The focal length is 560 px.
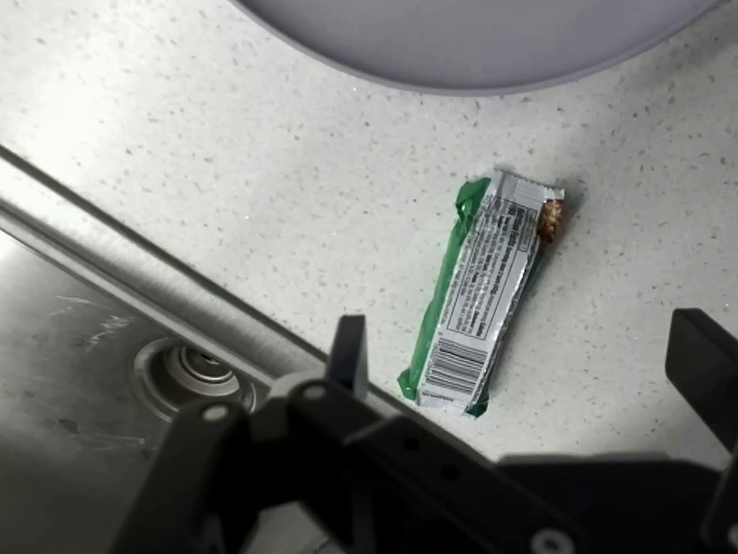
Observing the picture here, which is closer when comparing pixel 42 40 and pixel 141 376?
pixel 42 40

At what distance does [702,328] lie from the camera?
0.136 m

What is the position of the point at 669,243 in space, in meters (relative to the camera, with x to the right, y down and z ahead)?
(0.142, -0.016, 0.256)

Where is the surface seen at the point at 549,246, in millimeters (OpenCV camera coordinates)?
(87, -15, 266)

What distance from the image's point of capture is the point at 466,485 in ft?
0.261

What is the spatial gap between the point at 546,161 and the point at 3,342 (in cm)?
50.6

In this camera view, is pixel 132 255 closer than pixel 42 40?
No

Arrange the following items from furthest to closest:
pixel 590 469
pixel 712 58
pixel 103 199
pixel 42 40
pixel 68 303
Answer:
pixel 68 303
pixel 103 199
pixel 42 40
pixel 712 58
pixel 590 469

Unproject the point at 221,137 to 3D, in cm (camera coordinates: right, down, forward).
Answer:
(-6.6, -6.3, 25.9)

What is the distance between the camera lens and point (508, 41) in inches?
8.34

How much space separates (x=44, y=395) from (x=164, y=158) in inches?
15.67

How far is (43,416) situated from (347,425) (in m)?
0.580

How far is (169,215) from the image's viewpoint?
0.937ft

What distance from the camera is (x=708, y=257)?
0.257 m

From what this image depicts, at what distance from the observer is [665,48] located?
213mm

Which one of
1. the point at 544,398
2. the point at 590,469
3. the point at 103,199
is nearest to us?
the point at 590,469

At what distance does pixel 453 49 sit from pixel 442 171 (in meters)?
0.055

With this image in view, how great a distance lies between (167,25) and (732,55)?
0.748 ft

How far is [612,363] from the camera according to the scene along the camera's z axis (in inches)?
11.70

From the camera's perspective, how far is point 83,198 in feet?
0.942

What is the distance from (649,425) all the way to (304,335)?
8.13 inches

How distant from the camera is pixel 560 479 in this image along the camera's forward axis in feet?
0.288

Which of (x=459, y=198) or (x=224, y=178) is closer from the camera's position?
(x=459, y=198)
